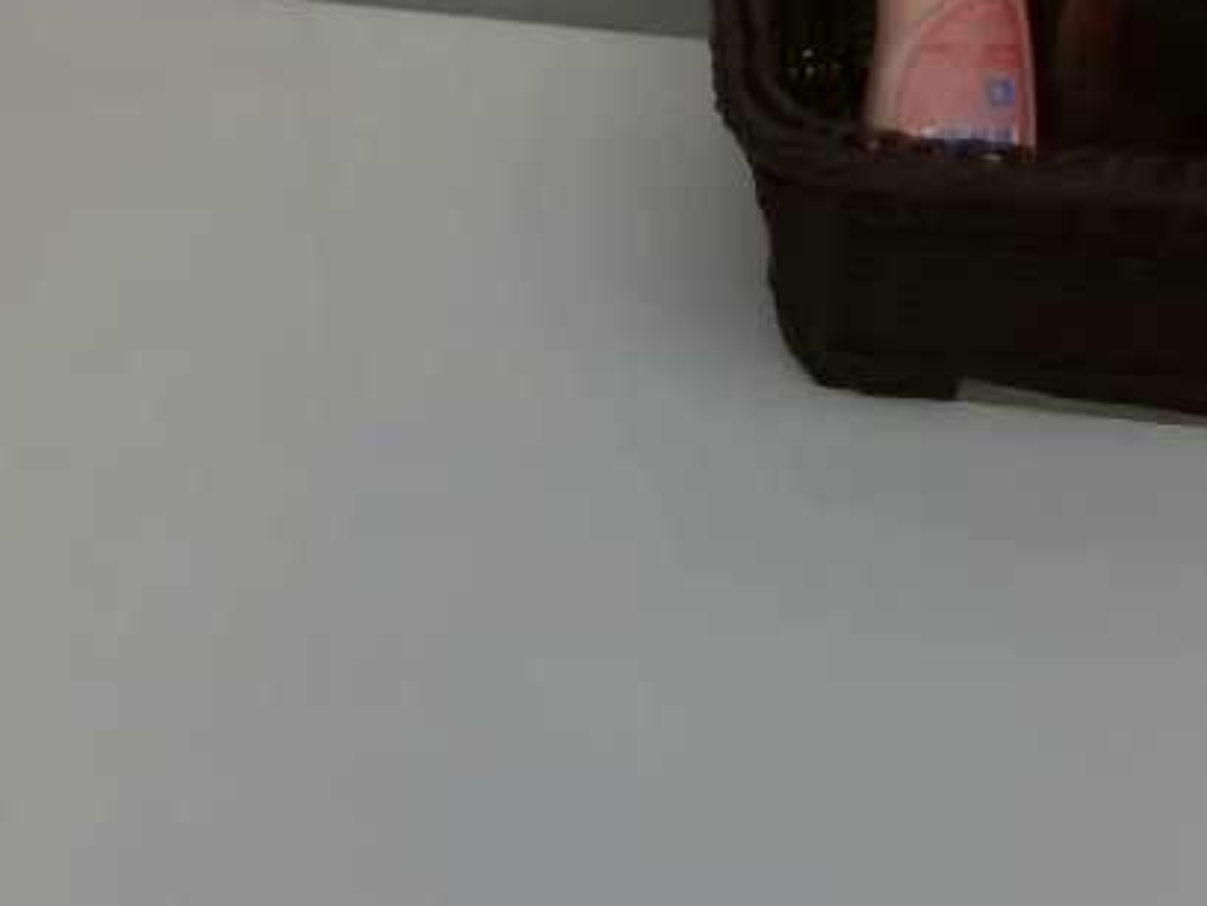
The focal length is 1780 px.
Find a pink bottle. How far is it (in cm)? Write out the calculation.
Pixel: (948, 78)
Opposite edges: (875, 59), (1031, 59)
Apparent span = 1031 - 875 = 156 px
True span ≈ 4.8 cm
Distance from the camera = focal length × true span / apparent span = 1780 × 4.8 / 156 = 54.8 cm
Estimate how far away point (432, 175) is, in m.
0.60
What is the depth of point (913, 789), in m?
0.45
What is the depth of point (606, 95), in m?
0.63
